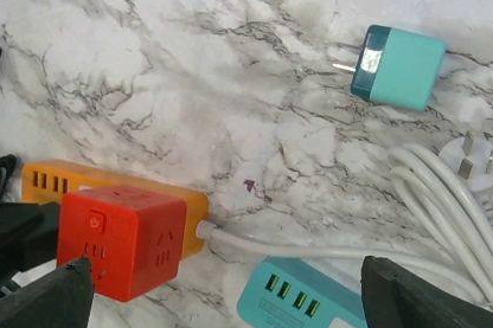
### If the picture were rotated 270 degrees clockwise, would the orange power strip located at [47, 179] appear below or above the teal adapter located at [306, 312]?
below

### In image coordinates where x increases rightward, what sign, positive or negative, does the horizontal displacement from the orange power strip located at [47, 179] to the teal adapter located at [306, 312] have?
positive

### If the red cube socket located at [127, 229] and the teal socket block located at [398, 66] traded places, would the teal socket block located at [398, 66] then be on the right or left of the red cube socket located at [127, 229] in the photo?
left

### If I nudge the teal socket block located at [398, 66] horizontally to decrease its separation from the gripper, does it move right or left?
left

